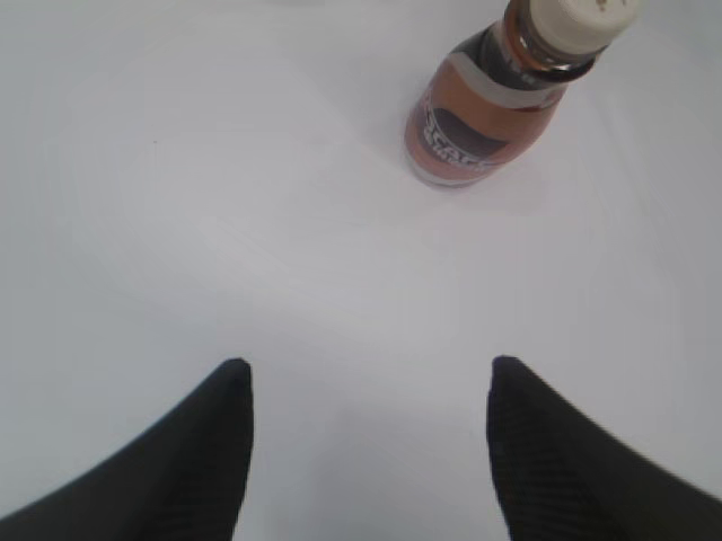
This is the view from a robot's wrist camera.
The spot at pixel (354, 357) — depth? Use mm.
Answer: The camera is separated from the spot at pixel (354, 357) by 302 mm.
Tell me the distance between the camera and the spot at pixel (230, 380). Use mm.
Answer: Relative to the camera, the spot at pixel (230, 380) sits at a depth of 105 mm.
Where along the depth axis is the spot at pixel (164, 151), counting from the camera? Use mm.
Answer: Looking through the camera, the spot at pixel (164, 151) is about 300 mm away.
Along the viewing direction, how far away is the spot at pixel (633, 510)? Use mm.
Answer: The z-distance from the camera to the spot at pixel (633, 510) is 67 mm.
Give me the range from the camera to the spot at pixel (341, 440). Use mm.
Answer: The distance between the lens and the spot at pixel (341, 440) is 297 mm.
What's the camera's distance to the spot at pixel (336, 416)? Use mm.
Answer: The picture puts the spot at pixel (336, 416) at a depth of 298 mm.
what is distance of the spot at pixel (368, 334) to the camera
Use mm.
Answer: The spot at pixel (368, 334) lies at roughly 305 mm from the camera.
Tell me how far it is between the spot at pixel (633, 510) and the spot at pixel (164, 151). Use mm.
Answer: The spot at pixel (633, 510) and the spot at pixel (164, 151) are 285 mm apart.
